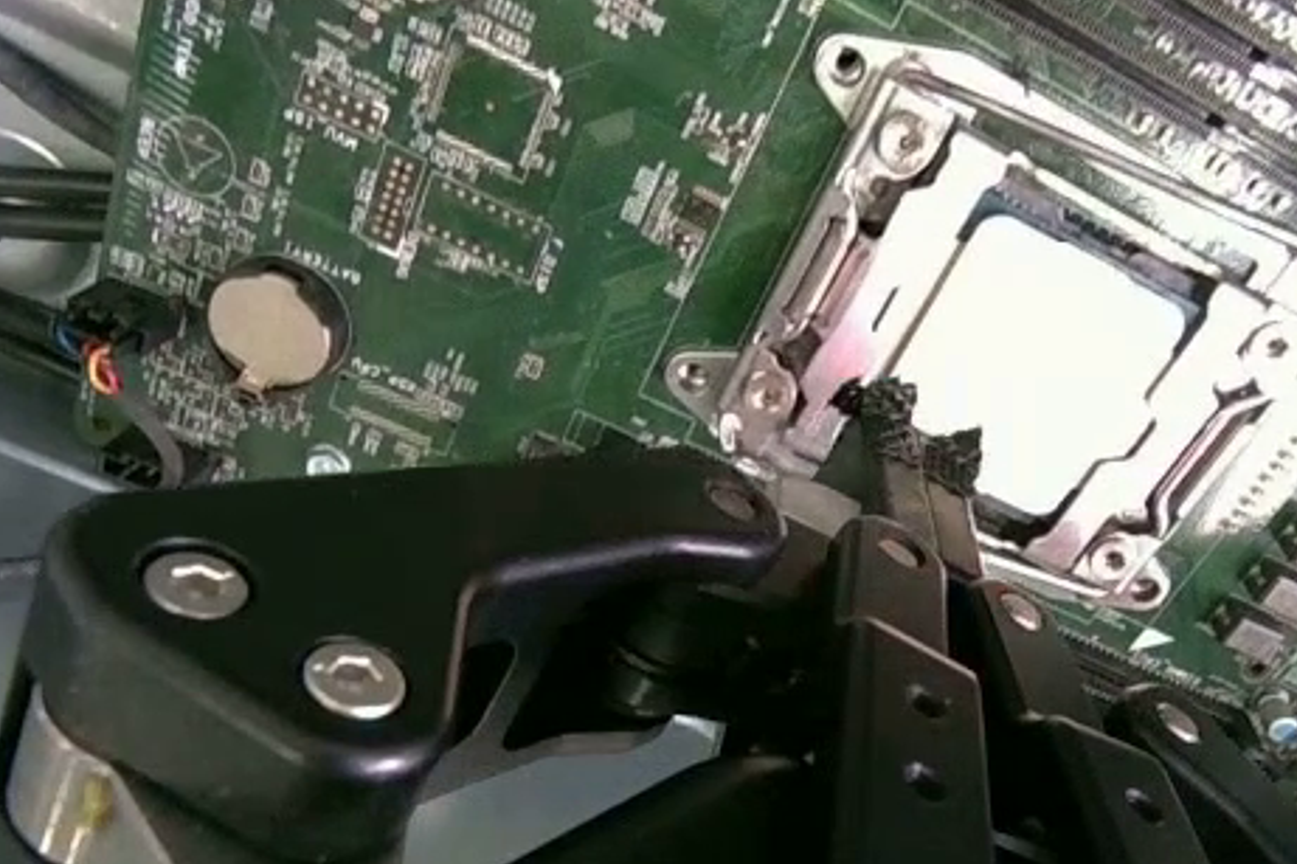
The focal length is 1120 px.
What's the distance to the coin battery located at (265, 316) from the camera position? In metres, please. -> Close to 0.181 metres.
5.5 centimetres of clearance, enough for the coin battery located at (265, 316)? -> Yes.
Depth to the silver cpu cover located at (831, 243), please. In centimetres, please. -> Roughly 17.3 centimetres.
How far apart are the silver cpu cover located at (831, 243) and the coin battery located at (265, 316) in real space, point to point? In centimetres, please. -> About 9.3 centimetres apart.
